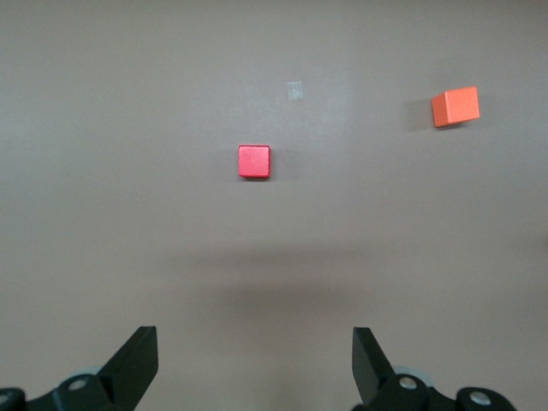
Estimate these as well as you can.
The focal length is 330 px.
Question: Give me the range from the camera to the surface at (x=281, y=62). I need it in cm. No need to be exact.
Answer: Its depth is about 55 cm.

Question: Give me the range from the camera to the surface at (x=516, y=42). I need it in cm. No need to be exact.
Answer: Its depth is about 54 cm.

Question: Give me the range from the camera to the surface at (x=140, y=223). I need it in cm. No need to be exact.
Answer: Its depth is about 58 cm.

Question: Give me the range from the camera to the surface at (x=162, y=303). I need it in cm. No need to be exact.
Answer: Its depth is about 60 cm.

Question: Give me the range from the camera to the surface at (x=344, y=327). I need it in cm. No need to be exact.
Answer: Its depth is about 60 cm.

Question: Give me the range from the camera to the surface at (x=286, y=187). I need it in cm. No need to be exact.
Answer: Its depth is about 57 cm.

